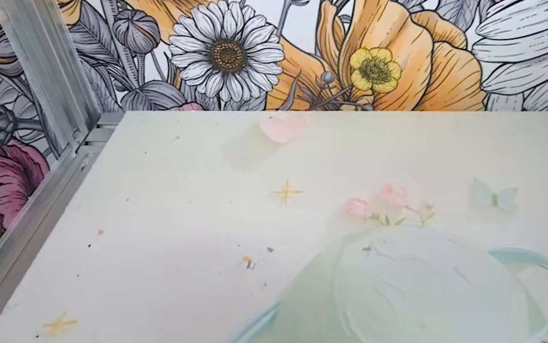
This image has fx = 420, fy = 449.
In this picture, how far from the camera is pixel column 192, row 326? roughly 32.8 cm
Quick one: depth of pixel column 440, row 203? roughly 37.0 cm
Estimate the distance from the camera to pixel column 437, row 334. roughly 29.1 cm
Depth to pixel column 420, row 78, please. roughly 45.4 cm
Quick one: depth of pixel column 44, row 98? roughly 46.1 cm
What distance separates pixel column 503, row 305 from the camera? roughly 29.8 cm
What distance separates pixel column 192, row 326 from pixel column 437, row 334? roughly 17.5 cm
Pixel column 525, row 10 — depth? roughly 38.4 cm
